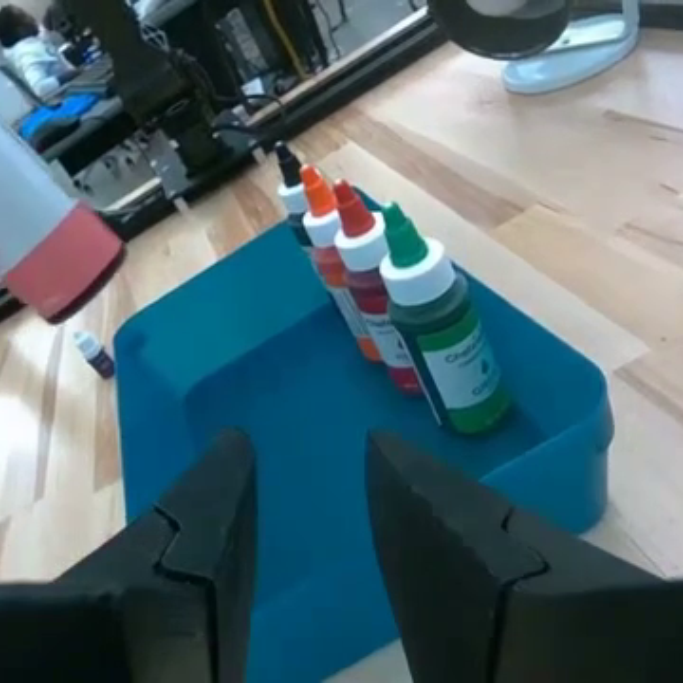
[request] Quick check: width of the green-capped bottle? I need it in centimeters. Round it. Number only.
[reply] 3
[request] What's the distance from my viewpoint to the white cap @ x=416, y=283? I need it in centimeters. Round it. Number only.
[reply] 24
